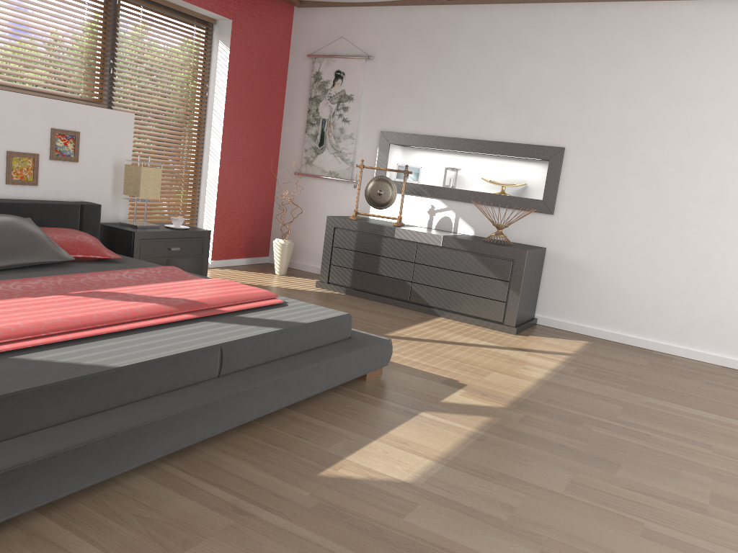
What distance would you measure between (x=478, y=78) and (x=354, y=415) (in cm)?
341

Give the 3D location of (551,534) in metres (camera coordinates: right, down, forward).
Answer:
(0.55, 0.77, 1.92)

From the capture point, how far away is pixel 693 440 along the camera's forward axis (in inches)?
113

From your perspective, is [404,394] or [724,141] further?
[724,141]

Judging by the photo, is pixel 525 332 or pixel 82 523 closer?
pixel 82 523

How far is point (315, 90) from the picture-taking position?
589cm

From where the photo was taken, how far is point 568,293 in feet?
16.0

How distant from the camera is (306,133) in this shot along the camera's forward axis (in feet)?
19.6

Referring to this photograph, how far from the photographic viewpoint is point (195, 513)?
179 centimetres

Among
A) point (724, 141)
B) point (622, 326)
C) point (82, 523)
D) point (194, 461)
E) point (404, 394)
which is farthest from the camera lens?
point (622, 326)

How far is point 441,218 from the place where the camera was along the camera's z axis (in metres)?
5.37

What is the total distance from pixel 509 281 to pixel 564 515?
8.70 ft

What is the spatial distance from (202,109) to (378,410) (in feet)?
12.2

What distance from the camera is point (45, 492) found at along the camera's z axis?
163cm

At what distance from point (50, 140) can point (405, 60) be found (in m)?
2.88

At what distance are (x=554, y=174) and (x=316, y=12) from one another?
106 inches

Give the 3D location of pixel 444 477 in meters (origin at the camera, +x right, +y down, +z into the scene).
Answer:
(0.26, 0.69, 2.20)

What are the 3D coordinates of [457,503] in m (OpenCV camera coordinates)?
(0.28, 0.72, 2.03)

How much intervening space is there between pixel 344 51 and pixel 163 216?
216 cm

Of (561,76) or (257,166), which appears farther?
(257,166)

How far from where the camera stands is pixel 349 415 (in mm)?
2650

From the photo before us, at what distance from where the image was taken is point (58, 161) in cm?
412

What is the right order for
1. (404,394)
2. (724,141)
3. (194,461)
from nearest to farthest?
(194,461) → (404,394) → (724,141)
